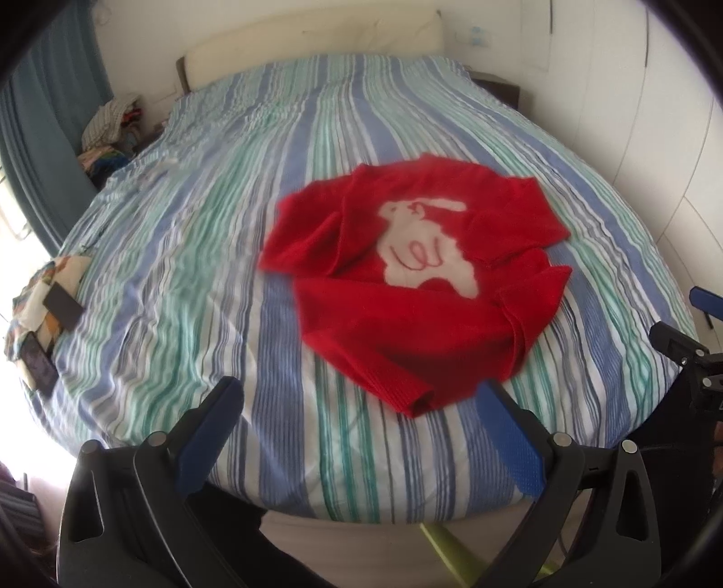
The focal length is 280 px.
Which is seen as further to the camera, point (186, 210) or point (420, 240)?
point (186, 210)

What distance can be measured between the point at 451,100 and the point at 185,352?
107.7 cm

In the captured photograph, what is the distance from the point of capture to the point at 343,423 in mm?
245

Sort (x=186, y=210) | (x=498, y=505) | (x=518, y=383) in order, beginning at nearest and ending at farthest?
1. (x=498, y=505)
2. (x=518, y=383)
3. (x=186, y=210)

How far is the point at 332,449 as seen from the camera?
0.229m

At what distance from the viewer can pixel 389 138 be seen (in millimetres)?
572

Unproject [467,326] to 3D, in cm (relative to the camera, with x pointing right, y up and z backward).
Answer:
(11.2, -2.9, -26.8)

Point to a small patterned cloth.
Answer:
(41, 290)

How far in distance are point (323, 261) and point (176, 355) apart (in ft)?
0.776

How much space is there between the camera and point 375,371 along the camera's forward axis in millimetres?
245

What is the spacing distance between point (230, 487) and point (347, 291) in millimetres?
252

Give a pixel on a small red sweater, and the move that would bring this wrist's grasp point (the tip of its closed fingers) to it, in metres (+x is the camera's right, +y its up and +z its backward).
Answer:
(407,317), offset (0.053, 0.014, -0.166)

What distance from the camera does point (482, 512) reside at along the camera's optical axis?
0.198m

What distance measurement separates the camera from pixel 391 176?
18.64 inches

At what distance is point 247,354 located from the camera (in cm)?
29.8

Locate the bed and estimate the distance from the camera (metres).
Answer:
(181, 253), 0.419 metres

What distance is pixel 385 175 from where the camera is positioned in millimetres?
480

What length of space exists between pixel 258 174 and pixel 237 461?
21.93 inches

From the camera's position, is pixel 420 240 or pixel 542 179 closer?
pixel 420 240

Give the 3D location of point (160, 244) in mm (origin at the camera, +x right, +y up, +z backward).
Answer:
(-399, 110, -453)
